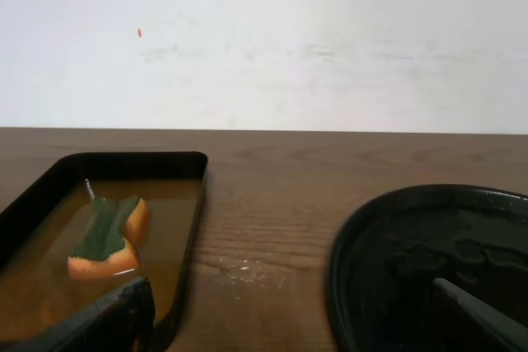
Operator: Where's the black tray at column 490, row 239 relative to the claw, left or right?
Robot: Right
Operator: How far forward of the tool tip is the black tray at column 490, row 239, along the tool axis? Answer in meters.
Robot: About 0.229 m
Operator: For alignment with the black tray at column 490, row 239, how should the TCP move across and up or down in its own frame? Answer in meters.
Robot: 0.227 m right, 0.148 m down
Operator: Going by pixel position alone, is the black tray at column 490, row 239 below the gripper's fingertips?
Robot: No
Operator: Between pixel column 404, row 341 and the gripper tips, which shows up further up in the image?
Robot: The gripper tips
